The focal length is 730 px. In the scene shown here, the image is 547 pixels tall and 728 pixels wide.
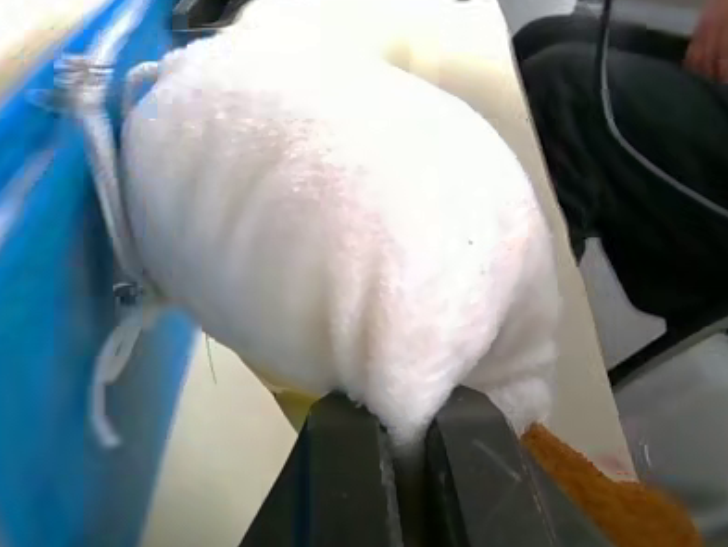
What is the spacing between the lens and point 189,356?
185 millimetres

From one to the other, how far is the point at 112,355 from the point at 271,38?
58 millimetres

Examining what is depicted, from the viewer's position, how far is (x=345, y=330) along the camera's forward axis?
80 mm

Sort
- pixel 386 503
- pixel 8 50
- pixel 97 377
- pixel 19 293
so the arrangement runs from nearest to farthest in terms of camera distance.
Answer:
pixel 386 503 < pixel 19 293 < pixel 97 377 < pixel 8 50

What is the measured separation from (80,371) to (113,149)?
34 mm

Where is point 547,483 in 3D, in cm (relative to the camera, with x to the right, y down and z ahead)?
(1.7, 2.0, 6.8)

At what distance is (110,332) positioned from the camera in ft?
0.39

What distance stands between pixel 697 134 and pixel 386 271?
82.2 centimetres

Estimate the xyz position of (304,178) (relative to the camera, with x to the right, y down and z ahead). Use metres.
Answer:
(-0.007, -0.011, 0.086)

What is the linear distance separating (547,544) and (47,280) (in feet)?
0.23

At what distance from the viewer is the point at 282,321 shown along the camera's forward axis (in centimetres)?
8.6

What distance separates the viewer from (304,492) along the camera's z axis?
6.6cm

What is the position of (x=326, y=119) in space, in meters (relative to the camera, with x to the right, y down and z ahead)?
(-0.005, -0.019, 0.091)

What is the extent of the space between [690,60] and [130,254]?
3.186 feet

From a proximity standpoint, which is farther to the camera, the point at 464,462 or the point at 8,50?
the point at 8,50

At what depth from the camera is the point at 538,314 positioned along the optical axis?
0.09m

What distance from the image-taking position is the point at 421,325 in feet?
0.26

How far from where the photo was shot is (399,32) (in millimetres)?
397

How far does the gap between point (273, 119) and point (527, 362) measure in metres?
0.04

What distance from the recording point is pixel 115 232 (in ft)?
0.36

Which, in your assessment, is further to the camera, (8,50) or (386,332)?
(8,50)

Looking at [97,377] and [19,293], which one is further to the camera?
[97,377]

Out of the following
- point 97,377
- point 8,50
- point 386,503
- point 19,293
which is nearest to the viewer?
point 386,503
